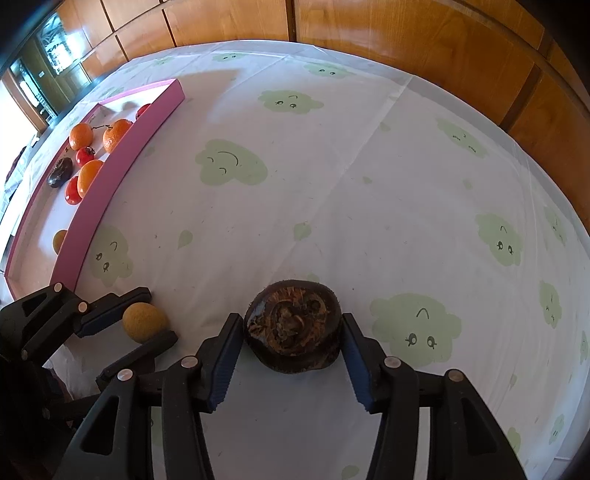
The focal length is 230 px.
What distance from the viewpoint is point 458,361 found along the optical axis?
0.347 feet

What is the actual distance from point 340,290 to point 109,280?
0.548 ft

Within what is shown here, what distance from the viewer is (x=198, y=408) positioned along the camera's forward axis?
6.0 cm

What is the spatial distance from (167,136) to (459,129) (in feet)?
1.037

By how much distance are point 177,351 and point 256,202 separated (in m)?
0.108

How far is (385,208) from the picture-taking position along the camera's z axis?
0.143m

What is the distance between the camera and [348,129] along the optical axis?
0.553 ft

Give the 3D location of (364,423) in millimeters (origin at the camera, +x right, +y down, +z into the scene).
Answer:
(42, 94, 99)

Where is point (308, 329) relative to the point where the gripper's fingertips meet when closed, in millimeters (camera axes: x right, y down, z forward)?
(7, -4, -29)

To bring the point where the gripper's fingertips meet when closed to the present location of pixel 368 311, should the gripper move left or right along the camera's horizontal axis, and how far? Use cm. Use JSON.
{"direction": "right", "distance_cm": 4.3}

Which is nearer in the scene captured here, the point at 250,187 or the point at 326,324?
the point at 326,324

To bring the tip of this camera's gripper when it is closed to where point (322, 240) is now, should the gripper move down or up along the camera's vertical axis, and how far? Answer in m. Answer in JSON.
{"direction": "up", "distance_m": 0.047}

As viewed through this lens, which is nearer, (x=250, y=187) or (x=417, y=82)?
(x=250, y=187)

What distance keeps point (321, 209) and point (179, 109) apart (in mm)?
208

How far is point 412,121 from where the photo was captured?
0.173m

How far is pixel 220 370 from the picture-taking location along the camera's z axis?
7.6 cm

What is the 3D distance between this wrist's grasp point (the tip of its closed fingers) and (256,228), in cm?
6.1

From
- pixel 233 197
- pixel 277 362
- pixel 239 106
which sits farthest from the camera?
pixel 239 106

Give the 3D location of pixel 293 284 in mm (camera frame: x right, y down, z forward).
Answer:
(2, 13, 109)

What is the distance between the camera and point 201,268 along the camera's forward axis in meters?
0.134

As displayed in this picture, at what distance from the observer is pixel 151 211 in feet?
0.494

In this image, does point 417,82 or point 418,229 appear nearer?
point 418,229

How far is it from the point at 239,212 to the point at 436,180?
0.514 ft

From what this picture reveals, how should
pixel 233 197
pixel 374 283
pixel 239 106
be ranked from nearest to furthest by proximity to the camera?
1. pixel 374 283
2. pixel 233 197
3. pixel 239 106

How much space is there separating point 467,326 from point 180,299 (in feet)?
0.621

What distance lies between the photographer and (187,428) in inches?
1.78

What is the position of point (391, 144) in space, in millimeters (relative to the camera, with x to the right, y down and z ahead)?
(86, -96, 162)
